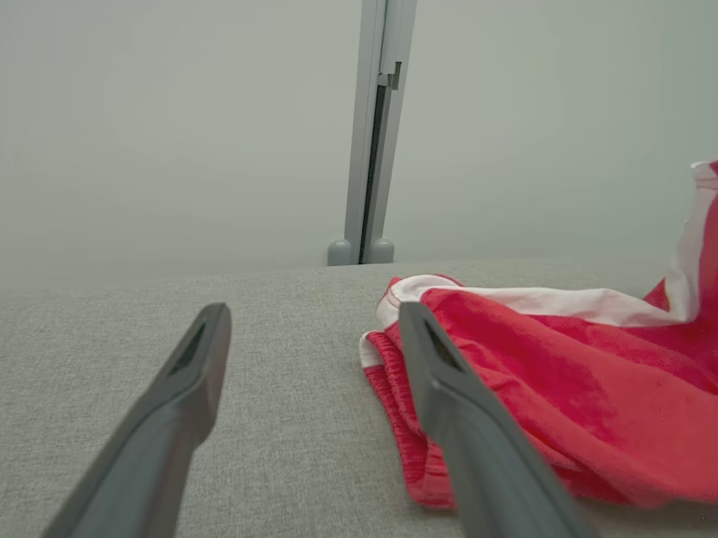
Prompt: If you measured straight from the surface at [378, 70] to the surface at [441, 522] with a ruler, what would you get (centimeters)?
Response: 56.6

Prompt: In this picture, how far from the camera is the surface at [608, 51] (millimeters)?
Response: 650

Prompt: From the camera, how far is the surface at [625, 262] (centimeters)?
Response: 43.1

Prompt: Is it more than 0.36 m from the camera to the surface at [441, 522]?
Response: No.

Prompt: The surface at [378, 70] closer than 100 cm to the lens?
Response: Yes.

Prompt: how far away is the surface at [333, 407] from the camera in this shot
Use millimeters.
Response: 213

